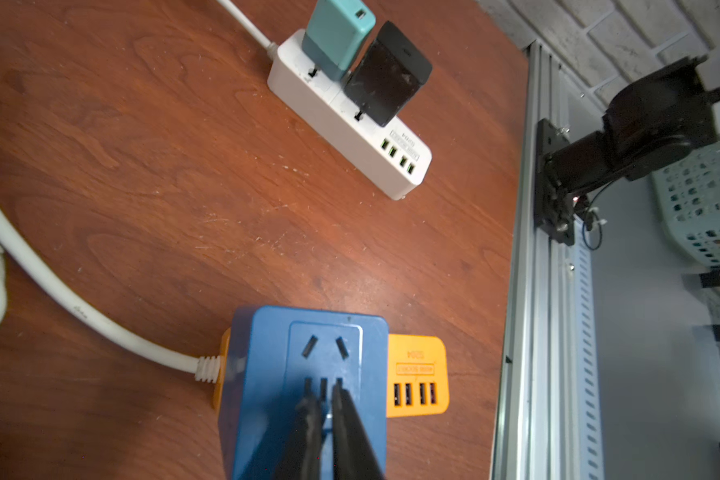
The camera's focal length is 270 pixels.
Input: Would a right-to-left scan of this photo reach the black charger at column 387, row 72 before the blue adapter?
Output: Yes
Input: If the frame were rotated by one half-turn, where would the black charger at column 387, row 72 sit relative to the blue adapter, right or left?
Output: Left
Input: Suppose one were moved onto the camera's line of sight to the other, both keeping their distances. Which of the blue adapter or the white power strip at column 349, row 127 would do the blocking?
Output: The blue adapter
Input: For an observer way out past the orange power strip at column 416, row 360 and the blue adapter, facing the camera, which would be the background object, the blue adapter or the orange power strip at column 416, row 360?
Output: The blue adapter
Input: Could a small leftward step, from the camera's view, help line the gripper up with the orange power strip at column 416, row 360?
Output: No
